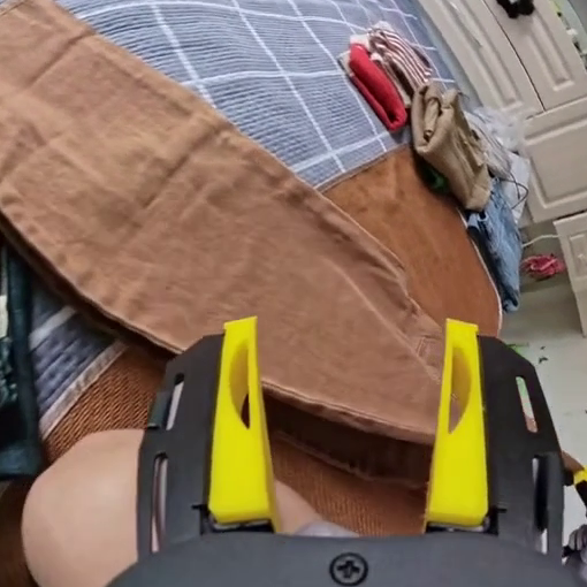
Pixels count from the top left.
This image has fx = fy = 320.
Is the spot at (574, 101) or the spot at (580, 183) the nearer one? spot at (574, 101)
The spot at (292, 58) — depth, in feet? Roughly is fine. Leave out the unit. 3
How far into the scene is the spot at (530, 83), counting from the camera, in feet? Roughly is fine. Leave out the unit. 7
